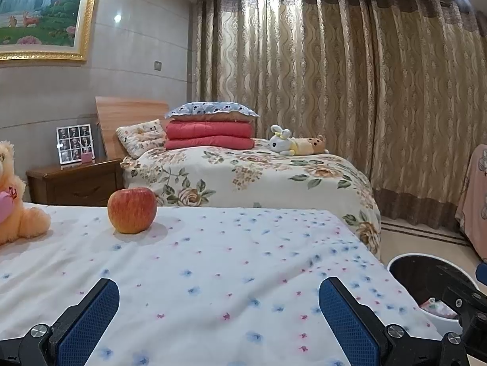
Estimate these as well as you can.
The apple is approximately 8.9 cm in width.
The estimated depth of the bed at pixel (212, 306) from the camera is 24.5 cm.
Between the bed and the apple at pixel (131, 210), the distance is 22.3 cm.
